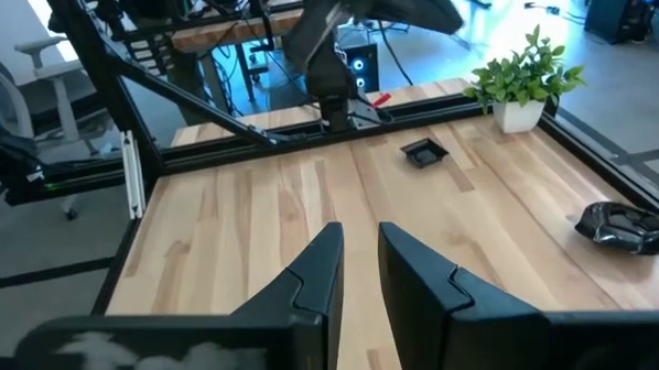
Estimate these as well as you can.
Question: What margin of depth does point 250,187 have over point 465,259? Roughly is fine. Write numbers in words.
Answer: Eighteen centimetres.

Question: What margin of depth does point 57,144 have over point 130,202? Roughly is fine. Write numbers in words.
Answer: One hundred eleven centimetres.

Question: What margin of depth does point 505,143 have over point 633,231? Roughly is fine. Write numbers in words.
Answer: Twenty-one centimetres.

Question: distance from camera to point 537,199? Roughly is fine. Write numbers in words.
Answer: Fifty-two centimetres.

Question: Please estimate how far point 250,187 lies from point 537,199. Roughly is fine. Write numbers in words.
Answer: Forty-five centimetres.

Question: Distance of point 465,259 relative to point 130,202? Roughly is fine. Write numbers in words.
Answer: Fifty-four centimetres.

